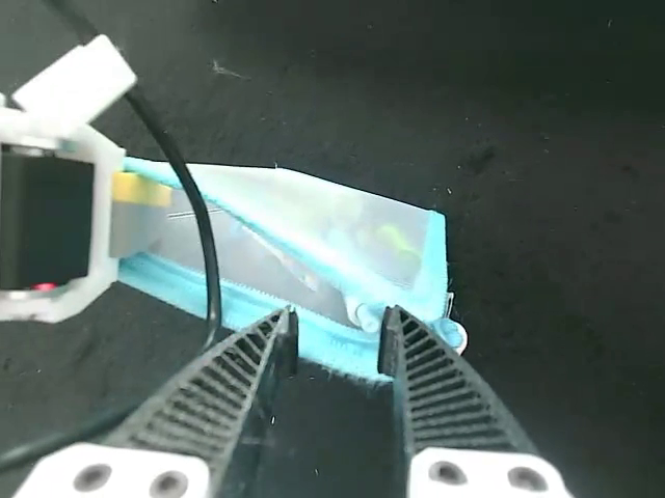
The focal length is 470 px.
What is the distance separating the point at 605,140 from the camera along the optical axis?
0.990 feet

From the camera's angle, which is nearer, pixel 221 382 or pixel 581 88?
pixel 221 382

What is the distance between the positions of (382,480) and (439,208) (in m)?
0.171

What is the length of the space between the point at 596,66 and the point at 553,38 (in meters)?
0.035

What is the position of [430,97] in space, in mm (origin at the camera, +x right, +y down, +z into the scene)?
(62, -106, 327)

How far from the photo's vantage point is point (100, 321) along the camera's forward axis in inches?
12.99

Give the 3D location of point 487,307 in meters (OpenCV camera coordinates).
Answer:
(0.090, 0.036, 0.290)

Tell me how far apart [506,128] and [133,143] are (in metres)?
0.271

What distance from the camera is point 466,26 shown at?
33.5 cm

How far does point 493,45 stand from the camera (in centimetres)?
32.9

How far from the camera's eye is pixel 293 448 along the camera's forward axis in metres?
0.288

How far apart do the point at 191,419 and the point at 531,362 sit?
0.239m

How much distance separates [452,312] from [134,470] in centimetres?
24.0

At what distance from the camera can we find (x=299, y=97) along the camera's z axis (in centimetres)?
34.4

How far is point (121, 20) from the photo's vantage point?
38.7cm

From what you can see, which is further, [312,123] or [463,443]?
[312,123]

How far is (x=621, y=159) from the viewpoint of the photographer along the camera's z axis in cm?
29.7

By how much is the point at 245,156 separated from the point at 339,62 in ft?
0.319

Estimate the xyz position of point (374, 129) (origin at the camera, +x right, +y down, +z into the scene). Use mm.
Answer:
(23, -85, 328)

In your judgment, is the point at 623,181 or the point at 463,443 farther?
the point at 623,181

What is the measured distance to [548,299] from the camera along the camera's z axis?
28.6 centimetres
